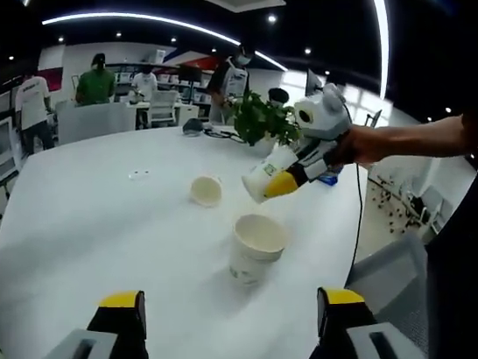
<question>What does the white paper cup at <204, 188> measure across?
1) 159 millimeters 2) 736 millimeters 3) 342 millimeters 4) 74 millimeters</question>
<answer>4</answer>
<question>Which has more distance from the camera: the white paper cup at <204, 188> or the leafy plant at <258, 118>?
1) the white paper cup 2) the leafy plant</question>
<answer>2</answer>
